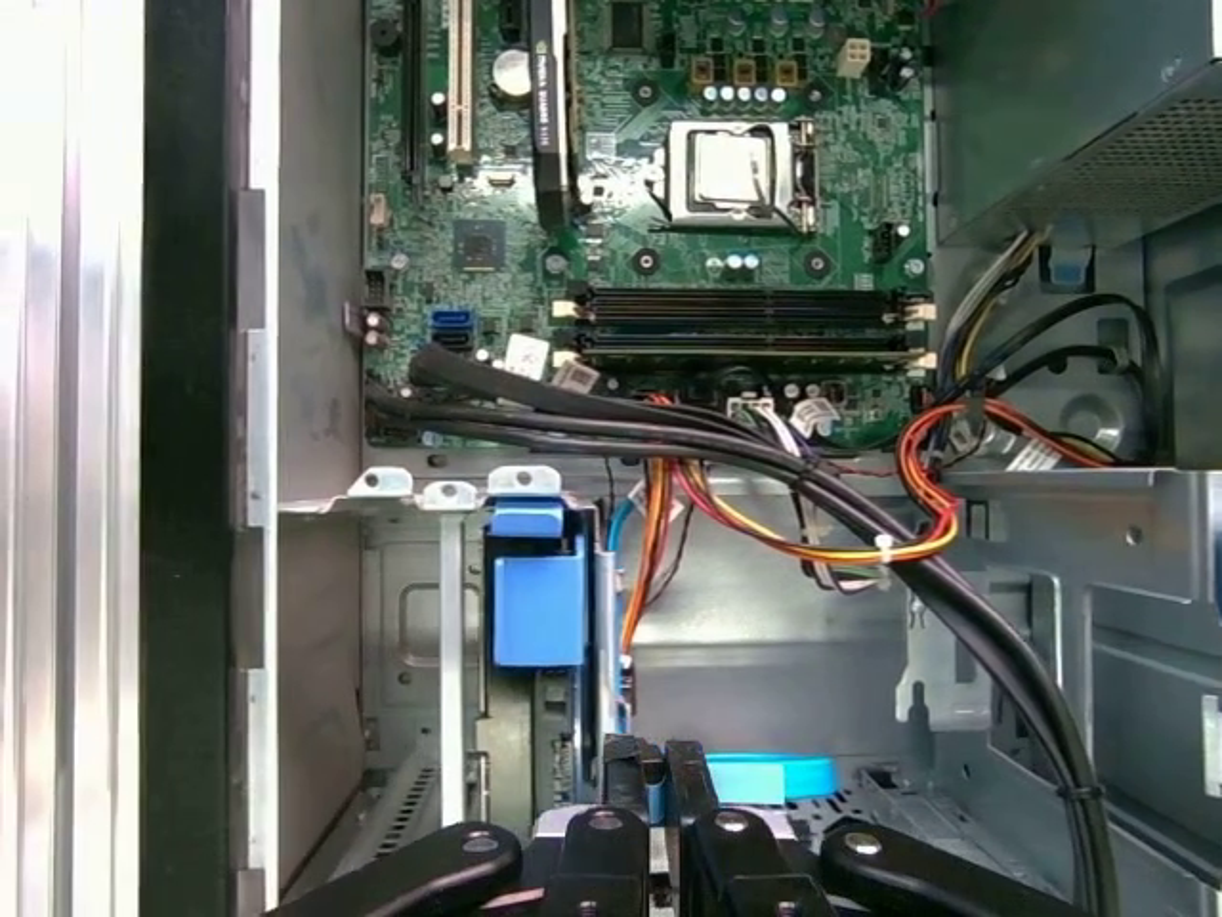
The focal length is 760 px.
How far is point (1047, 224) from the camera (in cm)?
31.3
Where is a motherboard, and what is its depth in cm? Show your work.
Position in the image: (631, 199)
Endpoints: (365, 222), (925, 222)
Span in the image = 925 − 365 = 560 px
Physical span ≈ 24.3 cm
Depth = focal length × physical span / span in the image = 760 × 24.3 / 560 = 33.0 cm
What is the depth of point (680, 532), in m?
0.342
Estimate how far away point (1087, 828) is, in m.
0.205
